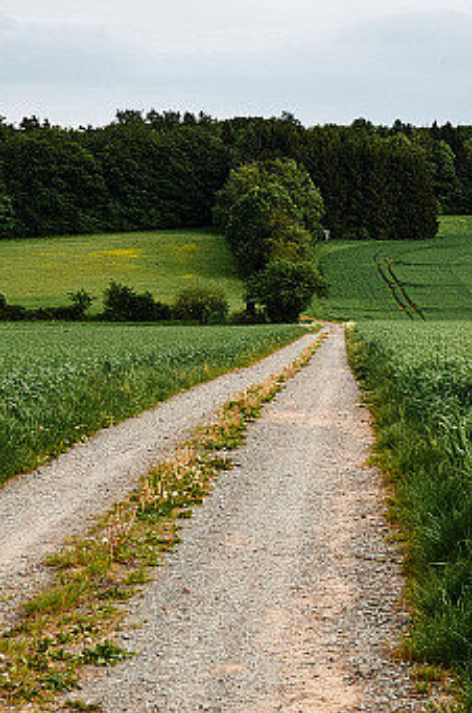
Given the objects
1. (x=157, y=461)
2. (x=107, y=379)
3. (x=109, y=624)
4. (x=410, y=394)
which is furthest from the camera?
(x=107, y=379)

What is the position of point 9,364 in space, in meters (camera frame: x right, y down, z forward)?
(-6.34, 0.29, 27.32)

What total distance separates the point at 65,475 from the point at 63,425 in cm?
359

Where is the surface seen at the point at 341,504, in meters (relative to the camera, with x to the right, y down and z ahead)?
(1.46, 2.06, 12.73)

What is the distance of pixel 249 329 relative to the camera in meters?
65.7

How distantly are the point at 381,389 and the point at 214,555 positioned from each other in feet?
47.0

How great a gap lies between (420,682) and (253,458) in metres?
10.1

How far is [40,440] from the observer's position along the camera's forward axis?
1700 cm

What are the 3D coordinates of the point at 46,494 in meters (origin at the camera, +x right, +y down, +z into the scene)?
(-2.67, 2.00, 13.67)

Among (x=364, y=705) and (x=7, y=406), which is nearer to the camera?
(x=364, y=705)

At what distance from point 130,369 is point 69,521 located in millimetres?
16926

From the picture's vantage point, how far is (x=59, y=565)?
32.8 feet

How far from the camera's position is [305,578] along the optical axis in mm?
9488

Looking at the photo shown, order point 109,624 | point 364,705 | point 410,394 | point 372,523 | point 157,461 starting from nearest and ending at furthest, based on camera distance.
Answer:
point 364,705 → point 109,624 → point 372,523 → point 157,461 → point 410,394

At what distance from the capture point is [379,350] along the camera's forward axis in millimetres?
34022

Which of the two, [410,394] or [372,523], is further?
[410,394]

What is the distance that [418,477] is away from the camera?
12.0m

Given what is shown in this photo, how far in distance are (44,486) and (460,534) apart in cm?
733

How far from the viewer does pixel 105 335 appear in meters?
53.7

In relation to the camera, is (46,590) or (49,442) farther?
(49,442)

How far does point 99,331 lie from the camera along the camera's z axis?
6053 centimetres

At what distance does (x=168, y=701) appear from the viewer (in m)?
6.69

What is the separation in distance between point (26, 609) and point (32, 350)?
1143 inches
